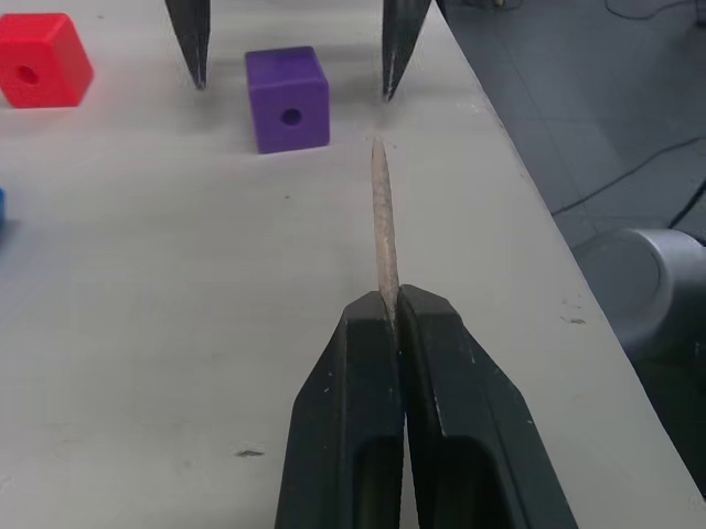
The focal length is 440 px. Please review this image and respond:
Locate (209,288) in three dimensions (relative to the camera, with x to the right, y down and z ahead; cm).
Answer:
(-4.4, 0.8, 13.1)

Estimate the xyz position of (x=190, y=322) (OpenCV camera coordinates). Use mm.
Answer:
(-47, 17, 123)

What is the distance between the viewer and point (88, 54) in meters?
0.225

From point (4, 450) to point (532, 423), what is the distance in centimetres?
11.6

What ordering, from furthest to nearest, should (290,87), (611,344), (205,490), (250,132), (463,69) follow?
(463,69) → (250,132) → (290,87) → (611,344) → (205,490)

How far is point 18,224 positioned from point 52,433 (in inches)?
3.23

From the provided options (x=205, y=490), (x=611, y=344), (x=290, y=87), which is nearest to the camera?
(x=205, y=490)

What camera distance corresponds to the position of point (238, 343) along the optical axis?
0.119 metres

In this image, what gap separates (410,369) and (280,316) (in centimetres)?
5.9

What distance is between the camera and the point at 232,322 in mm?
123

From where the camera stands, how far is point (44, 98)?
7.41 inches

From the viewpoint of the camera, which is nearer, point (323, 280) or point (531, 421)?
point (531, 421)

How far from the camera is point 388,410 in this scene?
6.2 centimetres

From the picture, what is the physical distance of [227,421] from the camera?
0.106 metres

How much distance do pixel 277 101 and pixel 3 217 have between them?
0.102 meters

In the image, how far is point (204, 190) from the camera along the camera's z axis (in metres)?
0.159

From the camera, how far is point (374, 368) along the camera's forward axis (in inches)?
2.69

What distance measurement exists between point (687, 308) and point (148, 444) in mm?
301

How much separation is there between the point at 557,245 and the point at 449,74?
4.51 inches

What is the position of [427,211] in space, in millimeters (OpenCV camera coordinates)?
(26, -18, 154)

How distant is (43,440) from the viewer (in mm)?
102

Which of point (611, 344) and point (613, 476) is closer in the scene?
point (613, 476)

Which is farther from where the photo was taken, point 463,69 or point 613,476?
point 463,69
